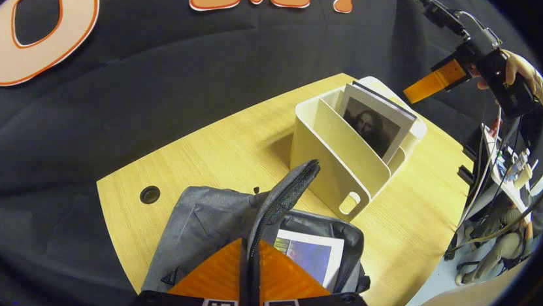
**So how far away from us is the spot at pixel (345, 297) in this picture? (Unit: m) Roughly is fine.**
around 0.06 m

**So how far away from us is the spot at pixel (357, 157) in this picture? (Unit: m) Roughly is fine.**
around 0.46 m

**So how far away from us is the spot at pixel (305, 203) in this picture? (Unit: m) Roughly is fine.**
around 0.49 m

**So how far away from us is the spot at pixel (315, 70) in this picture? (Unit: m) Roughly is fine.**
around 0.79 m

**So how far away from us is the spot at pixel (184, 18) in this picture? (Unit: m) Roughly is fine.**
around 0.31 m

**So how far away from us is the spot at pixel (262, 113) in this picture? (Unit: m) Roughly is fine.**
around 0.70 m

